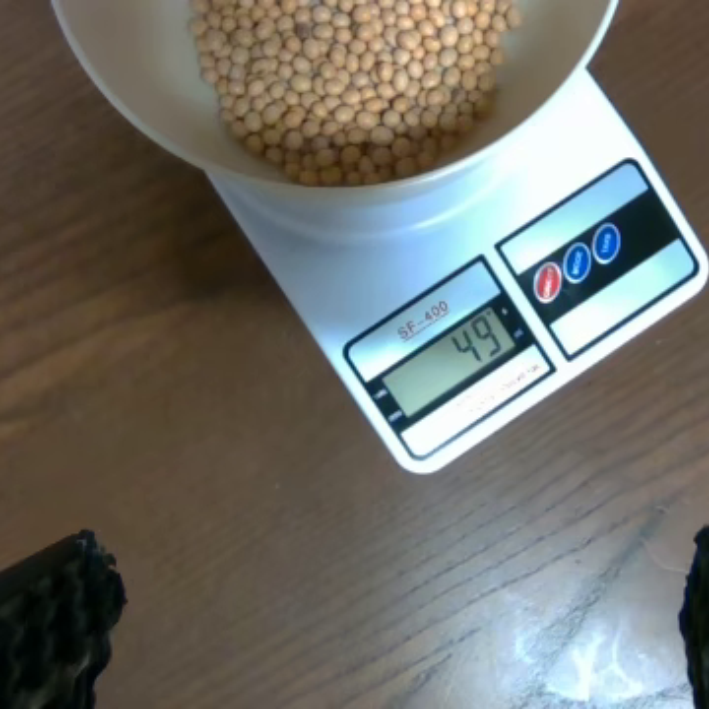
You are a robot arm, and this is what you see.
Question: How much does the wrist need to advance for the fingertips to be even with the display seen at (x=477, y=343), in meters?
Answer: approximately 0.159 m

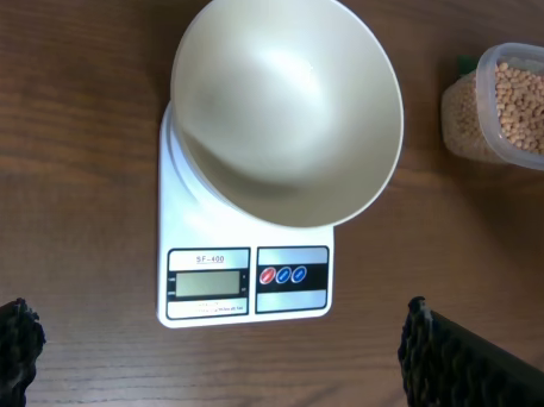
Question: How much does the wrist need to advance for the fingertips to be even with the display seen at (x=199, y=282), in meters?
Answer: approximately 0.171 m

